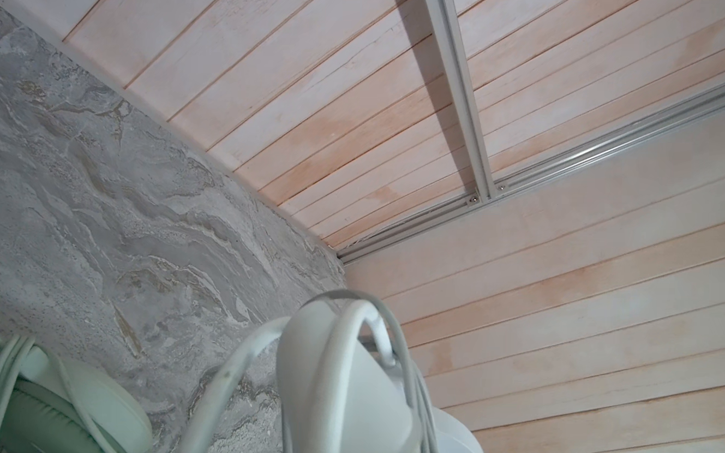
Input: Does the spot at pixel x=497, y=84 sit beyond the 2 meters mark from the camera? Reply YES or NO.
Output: NO.
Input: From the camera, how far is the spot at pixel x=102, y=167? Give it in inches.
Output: 14.6 inches.
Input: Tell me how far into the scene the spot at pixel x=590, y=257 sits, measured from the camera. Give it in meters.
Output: 0.798 meters.
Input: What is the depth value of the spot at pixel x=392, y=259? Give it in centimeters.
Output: 95.3 centimeters.
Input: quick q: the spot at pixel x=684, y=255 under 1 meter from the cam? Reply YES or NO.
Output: YES.
